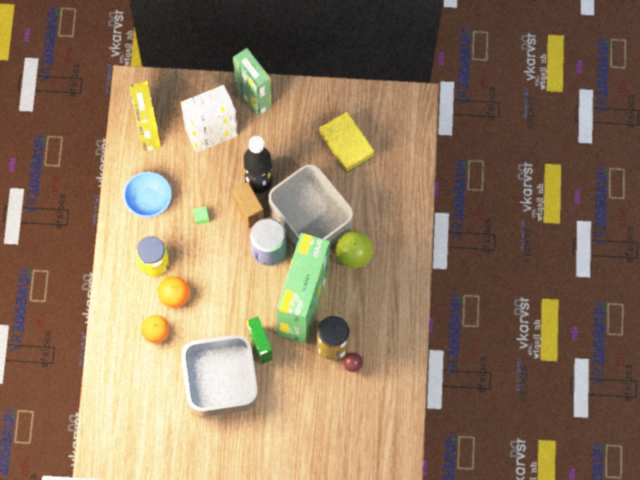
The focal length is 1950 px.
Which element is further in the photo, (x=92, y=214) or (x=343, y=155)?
(x=92, y=214)

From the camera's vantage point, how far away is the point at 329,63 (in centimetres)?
497.4

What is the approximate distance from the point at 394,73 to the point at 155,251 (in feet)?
3.740

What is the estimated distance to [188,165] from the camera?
4282 mm

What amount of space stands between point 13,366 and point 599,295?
1.478 m

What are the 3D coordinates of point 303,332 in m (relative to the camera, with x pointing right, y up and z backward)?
(-0.034, -0.193, -4.080)

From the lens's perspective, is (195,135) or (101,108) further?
(101,108)

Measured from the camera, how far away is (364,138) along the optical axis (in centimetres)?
426.7

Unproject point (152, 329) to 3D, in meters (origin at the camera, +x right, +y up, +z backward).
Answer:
(-0.353, -0.188, -4.110)

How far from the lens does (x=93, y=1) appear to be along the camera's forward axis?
16.927ft

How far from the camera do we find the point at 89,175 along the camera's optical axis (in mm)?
5008

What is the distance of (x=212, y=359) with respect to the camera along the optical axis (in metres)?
4.144

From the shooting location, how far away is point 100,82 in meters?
5.088

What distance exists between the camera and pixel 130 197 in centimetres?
424.3

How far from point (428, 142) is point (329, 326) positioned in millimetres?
520

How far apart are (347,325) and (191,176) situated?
515 millimetres
